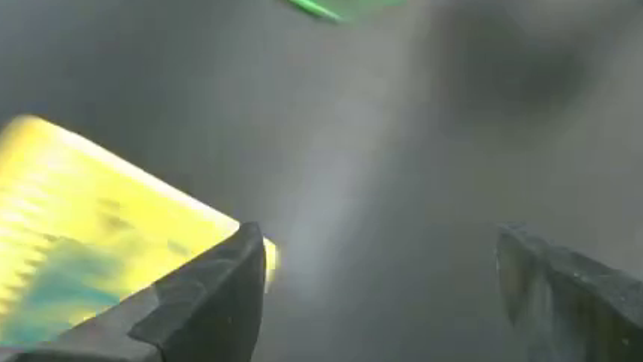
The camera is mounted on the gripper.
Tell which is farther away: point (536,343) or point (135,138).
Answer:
Point (135,138).
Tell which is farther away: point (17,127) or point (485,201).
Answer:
Point (485,201).
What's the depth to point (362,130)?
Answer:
322 mm.
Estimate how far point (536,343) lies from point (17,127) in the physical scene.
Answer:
285 mm.
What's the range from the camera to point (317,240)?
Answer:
306 mm.
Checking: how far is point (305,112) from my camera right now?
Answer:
314 mm.
